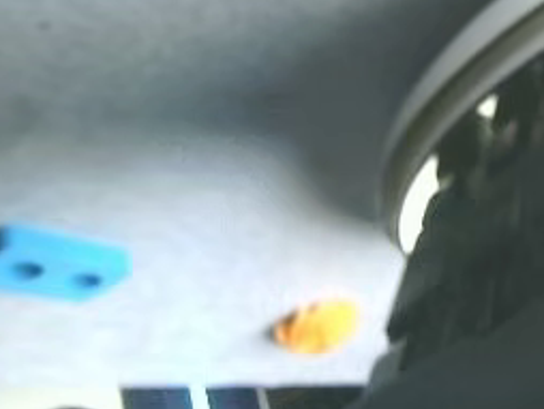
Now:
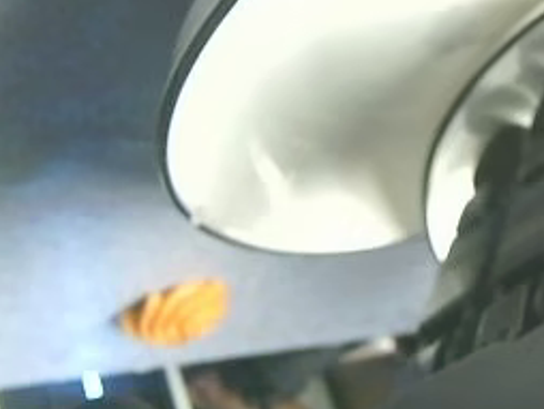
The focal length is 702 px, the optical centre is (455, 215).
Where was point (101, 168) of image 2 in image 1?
[307, 193]
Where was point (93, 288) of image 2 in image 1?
[265, 296]
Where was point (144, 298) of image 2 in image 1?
[296, 311]
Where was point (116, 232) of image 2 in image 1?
[298, 247]
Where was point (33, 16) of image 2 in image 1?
[309, 83]
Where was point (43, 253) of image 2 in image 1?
[246, 260]
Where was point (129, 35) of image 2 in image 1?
[357, 97]
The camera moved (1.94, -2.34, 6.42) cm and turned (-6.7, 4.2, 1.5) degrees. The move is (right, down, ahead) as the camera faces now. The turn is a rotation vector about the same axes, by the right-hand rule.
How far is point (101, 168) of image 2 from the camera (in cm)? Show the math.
In image 1: (307, 193)
Lens distortion: small
With the camera's turn undone = (307, 193) rotated by (6.7, -4.2, -1.5) degrees = (249, 114)
Shift in x = 249 - 101 = 148 px
Pixels from centre = 249 - 455 = -206 px
Depth = (focal length × move right - pixels from centre × move ahead) / shift = (702 × 1.94 - (-206) × 6.42) / 148 = (1361.88 - (-1322.52)) / 148 = 2684.4 / 148 = 18.1 cm
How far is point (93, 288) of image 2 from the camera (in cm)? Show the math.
In image 1: (265, 296)
Lens distortion: small
With the camera's turn undone = (265, 296) rotated by (6.7, -4.2, -1.5) degrees = (211, 220)
Shift in x = 211 - 93 = 118 px
Pixels from centre = 211 - 455 = -244 px
Depth = (focal length × move right - pixels from centre × move ahead) / shift = (702 × 1.94 - (-244) × 6.42) / 118 = (1361.88 - (-1566.48)) / 118 = 2928.36 / 118 = 24.8 cm
